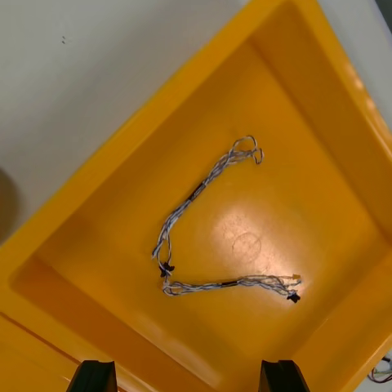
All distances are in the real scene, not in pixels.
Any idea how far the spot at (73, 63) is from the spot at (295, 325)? 348 mm
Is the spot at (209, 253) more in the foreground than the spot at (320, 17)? no
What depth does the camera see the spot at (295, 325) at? 366 mm
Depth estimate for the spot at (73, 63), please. 253 mm
